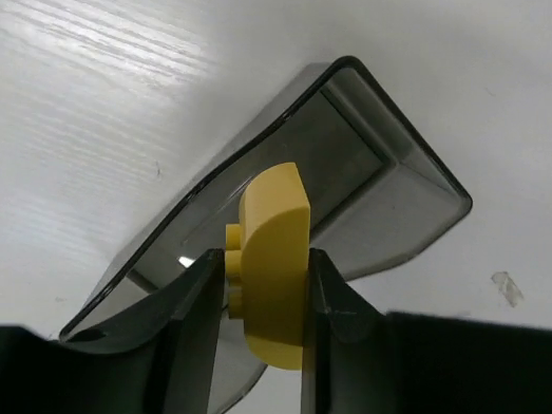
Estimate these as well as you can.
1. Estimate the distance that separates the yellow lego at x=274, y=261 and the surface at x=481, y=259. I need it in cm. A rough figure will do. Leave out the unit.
18
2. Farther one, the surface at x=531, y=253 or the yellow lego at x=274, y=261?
surface at x=531, y=253
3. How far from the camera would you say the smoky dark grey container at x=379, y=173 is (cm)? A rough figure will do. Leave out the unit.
22
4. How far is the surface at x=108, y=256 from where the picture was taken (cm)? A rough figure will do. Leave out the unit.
22
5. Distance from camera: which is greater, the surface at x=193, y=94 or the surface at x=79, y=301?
surface at x=79, y=301
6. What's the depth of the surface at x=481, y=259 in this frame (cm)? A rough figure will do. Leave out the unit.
25
